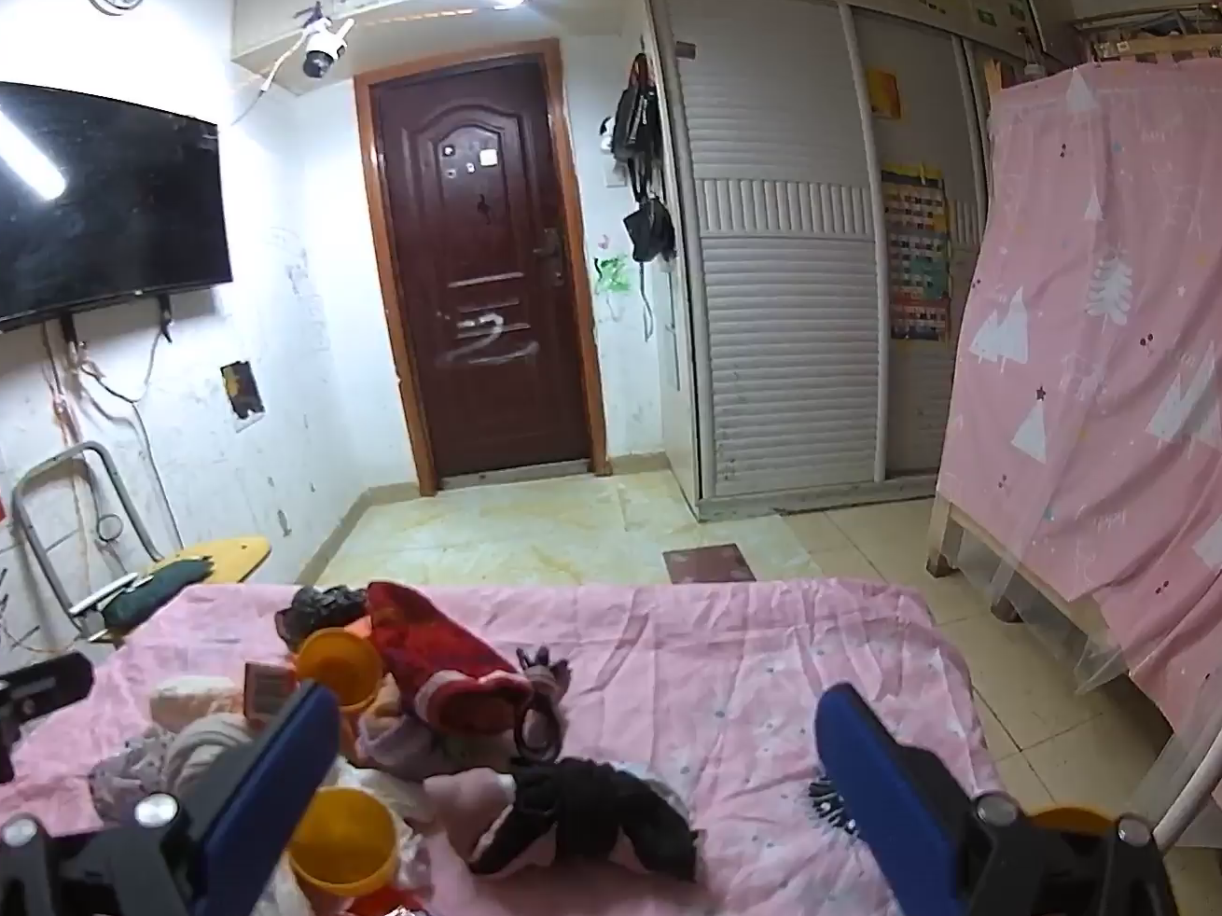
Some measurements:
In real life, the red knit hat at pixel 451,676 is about 7.9 centimetres long.
